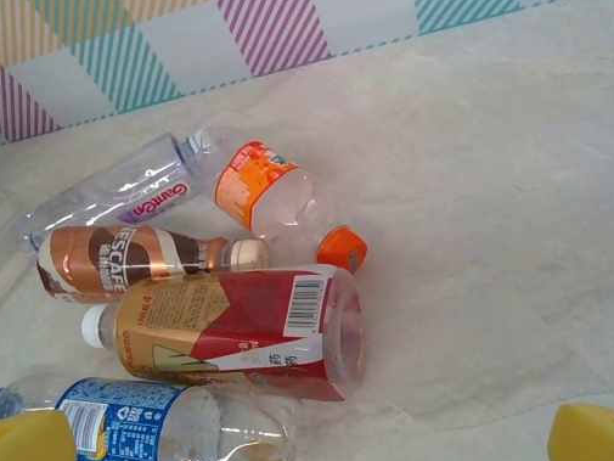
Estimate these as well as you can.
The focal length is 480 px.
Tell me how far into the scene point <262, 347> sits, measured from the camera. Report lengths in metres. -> around 0.239 metres
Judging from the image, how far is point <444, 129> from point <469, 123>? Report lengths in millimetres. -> around 19 millimetres
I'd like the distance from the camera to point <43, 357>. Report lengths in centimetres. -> around 36.9 centimetres
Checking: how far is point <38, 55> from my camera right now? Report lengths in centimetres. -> around 51.1 centimetres
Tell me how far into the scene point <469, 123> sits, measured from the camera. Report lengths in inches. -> around 14.2 inches
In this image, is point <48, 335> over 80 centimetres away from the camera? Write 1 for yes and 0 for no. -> 0
